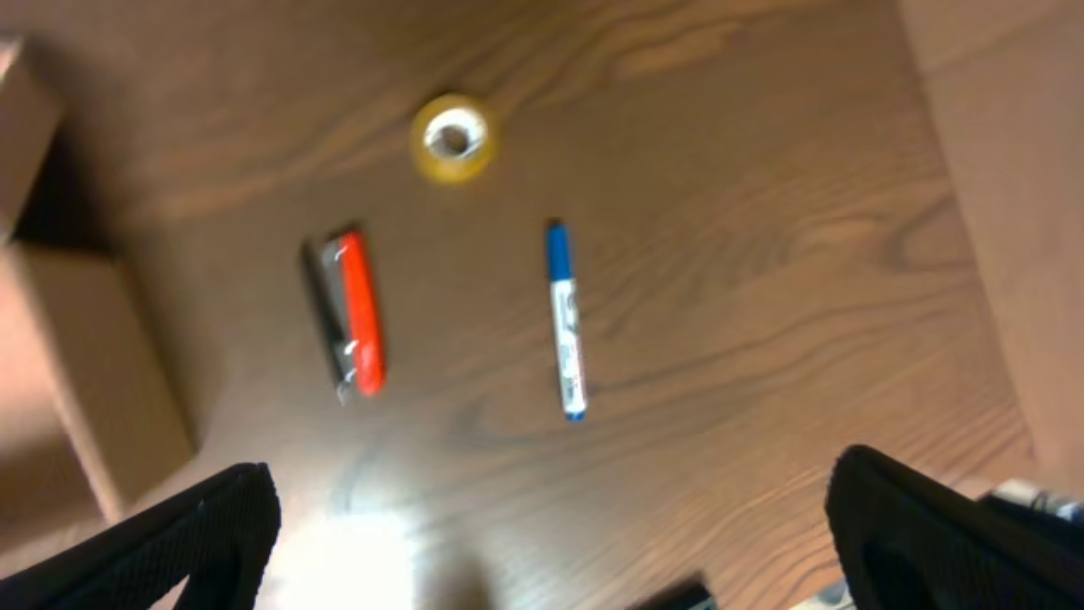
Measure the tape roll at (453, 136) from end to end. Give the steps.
Actual size: about 5.8 cm
Edges: (453, 95), (453, 182)
Size in pixels = 182 - 95 = 87 px
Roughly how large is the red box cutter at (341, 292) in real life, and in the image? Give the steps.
Actual size: about 10.5 cm
Edges: (331, 239), (361, 392)
Size in pixels = sqrt((361 - 331)^2 + (392 - 239)^2) = 156 px
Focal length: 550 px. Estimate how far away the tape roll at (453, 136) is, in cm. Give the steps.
Distance from the camera = focal length * actual size / size in pixels = 550 * 5.8 / 87 = 36.7 cm
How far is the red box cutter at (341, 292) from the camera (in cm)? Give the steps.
Distance from the camera = focal length * actual size / size in pixels = 550 * 10.5 / 156 = 37.0 cm
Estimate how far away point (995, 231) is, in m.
0.466
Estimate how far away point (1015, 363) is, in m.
0.493
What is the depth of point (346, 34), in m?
0.373
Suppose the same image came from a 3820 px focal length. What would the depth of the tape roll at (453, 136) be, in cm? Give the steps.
Distance from the camera = focal length * actual size / size in pixels = 3820 * 5.8 / 87 = 254.7 cm
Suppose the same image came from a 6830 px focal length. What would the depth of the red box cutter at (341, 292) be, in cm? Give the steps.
Distance from the camera = focal length * actual size / size in pixels = 6830 * 10.5 / 156 = 459.7 cm
